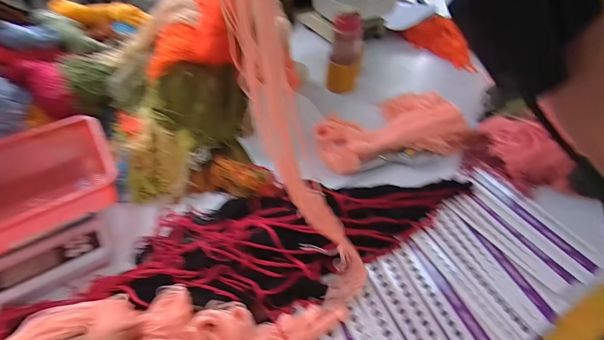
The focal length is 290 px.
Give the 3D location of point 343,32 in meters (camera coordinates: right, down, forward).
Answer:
(0.097, -0.319, 0.668)

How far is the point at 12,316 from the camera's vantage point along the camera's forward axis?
37.0 centimetres

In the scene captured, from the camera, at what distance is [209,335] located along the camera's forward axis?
0.341m

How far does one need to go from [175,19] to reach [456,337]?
0.701 meters

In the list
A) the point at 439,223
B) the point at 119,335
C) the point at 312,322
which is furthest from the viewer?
the point at 439,223

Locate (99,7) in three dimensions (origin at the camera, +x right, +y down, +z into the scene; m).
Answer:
(-0.538, -0.431, 0.776)

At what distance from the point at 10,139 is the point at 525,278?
85.4cm

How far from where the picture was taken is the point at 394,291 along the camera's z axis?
0.425 meters

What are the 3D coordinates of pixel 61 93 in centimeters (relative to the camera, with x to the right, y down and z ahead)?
(-45.9, -14.6, 56.0)

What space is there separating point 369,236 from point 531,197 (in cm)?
33.9

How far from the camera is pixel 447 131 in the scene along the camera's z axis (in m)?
0.620

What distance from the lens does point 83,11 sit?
782mm

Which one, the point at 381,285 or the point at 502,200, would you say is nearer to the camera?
the point at 381,285

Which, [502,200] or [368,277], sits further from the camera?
[502,200]

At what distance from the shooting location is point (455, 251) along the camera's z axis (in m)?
0.474

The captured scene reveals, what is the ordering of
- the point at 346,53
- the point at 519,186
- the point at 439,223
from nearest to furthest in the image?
the point at 439,223 < the point at 519,186 < the point at 346,53

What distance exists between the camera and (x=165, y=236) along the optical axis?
47.0 centimetres

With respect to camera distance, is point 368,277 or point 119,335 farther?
point 368,277

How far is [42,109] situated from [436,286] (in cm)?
78.0

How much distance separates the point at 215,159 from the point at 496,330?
0.513 metres

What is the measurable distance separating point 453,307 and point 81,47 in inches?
35.71

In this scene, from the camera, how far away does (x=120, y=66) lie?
0.618 m

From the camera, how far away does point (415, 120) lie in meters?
0.649
